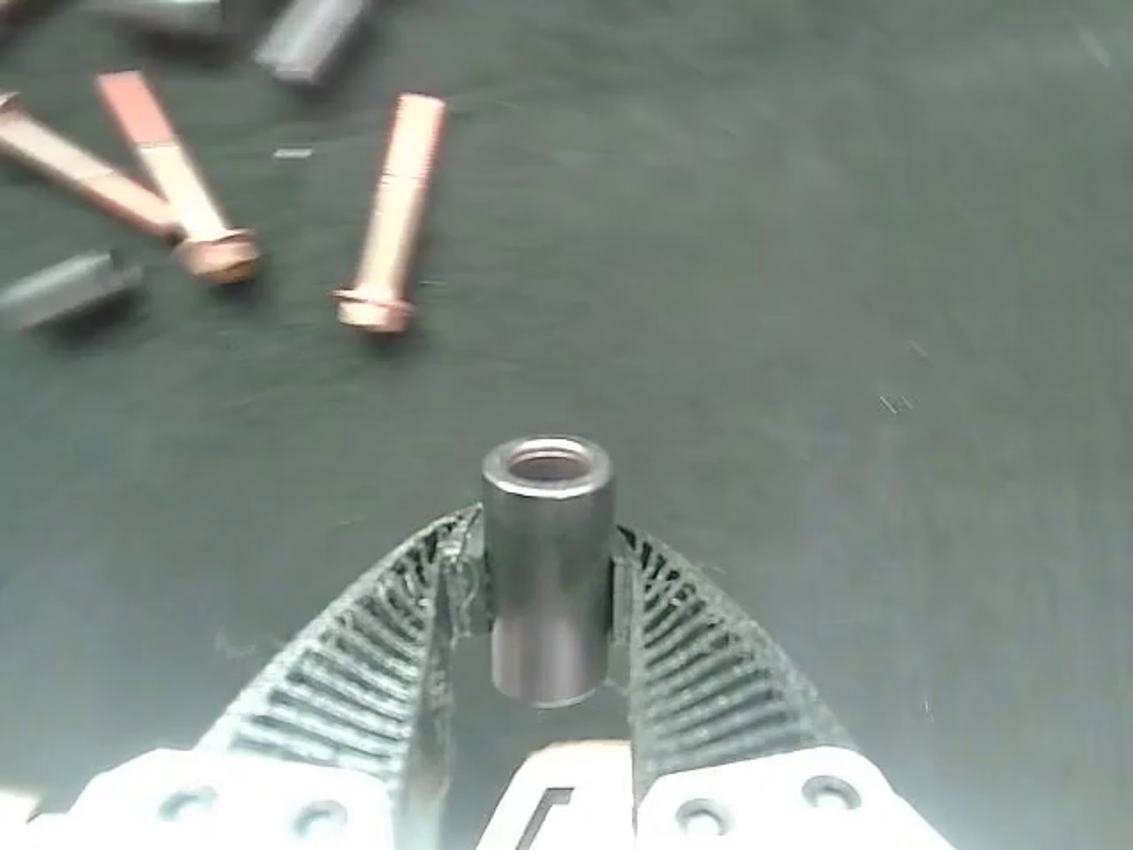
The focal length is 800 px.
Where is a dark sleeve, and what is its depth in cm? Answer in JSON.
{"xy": [549, 601], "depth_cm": 11.8}
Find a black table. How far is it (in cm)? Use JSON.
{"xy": [850, 321], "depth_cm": 25.6}
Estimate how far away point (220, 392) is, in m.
0.28
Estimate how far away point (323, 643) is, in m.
0.10
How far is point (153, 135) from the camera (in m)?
0.28
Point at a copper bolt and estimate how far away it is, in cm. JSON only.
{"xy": [392, 209], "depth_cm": 26.7}
